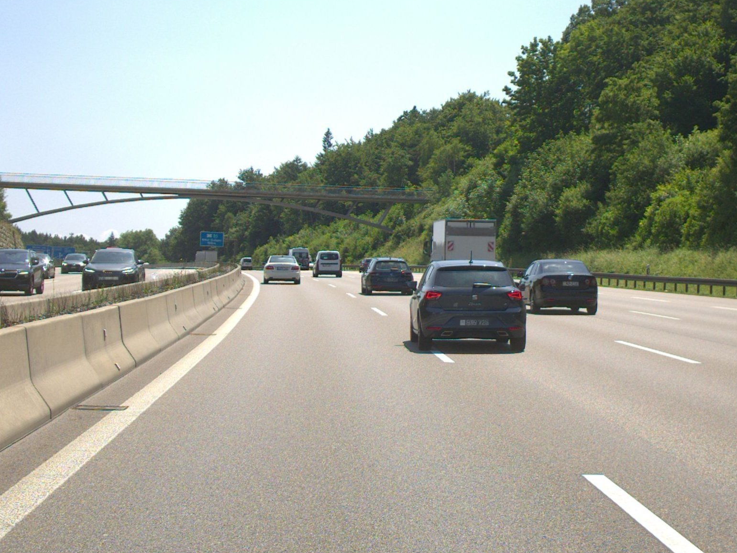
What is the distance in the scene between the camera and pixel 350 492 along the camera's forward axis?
10422mm

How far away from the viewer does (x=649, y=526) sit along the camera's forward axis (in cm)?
924

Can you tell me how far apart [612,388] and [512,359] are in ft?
16.7

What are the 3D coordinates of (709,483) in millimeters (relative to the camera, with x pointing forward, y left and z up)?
(10993, -2281, -1378)

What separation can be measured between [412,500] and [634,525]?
4.95ft

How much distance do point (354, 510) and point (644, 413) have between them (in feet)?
22.7

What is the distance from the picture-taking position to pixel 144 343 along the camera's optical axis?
22.1 m

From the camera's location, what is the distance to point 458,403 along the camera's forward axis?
665 inches

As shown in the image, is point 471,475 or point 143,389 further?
point 143,389

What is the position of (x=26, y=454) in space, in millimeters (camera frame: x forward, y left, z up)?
(12096, 2525, -1307)

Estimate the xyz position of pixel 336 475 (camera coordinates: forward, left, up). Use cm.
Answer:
(1121, 21, -135)

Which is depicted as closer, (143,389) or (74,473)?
(74,473)

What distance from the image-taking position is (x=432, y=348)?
26462 mm

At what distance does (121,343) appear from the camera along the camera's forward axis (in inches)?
785

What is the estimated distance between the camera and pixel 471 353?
84.2 ft

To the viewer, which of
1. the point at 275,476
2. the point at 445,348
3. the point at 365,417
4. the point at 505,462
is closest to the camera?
the point at 275,476

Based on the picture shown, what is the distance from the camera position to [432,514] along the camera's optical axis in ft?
32.0

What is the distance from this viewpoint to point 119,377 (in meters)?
18.4

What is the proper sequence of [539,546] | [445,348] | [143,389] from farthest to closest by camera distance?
[445,348] → [143,389] → [539,546]

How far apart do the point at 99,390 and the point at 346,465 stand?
5589 millimetres

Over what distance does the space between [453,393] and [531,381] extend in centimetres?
222

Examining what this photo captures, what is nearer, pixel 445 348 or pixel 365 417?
pixel 365 417

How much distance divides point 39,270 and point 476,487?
48.7 meters
